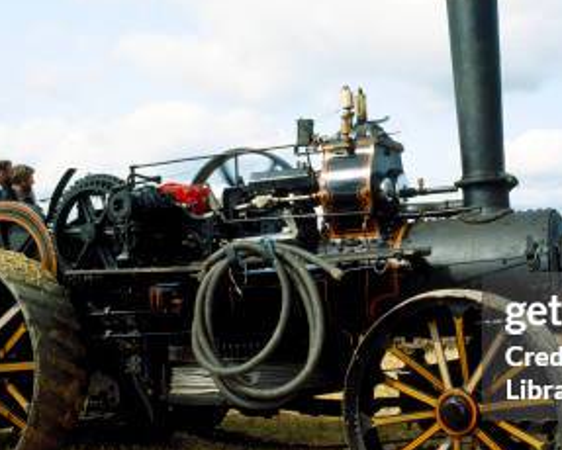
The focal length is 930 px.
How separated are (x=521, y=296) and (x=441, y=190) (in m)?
0.94

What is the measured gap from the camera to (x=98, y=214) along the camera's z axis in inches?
272

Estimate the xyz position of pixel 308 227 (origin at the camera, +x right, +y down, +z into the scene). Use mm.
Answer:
(181, 18, 6014)

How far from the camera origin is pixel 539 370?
4.78 metres

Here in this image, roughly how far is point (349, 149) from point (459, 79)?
843 millimetres

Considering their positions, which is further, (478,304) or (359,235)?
(359,235)

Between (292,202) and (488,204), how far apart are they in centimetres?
126

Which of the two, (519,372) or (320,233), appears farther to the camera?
(320,233)

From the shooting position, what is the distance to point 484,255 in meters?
5.54

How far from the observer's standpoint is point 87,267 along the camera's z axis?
6938mm

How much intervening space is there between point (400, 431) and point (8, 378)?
10.8 feet

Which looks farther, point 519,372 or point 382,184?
point 382,184

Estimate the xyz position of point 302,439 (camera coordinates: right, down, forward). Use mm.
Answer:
(186, 1744, 7696)

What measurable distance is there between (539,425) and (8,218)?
407cm

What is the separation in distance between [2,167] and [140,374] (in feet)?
7.65

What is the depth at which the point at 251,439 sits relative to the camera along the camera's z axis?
24.8 ft

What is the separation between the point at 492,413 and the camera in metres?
4.87

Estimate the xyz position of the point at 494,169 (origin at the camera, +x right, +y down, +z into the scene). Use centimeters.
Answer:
(136, -35, 584)

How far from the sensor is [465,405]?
16.0 feet

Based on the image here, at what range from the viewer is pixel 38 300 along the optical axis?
6.23 meters

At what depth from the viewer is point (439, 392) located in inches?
200
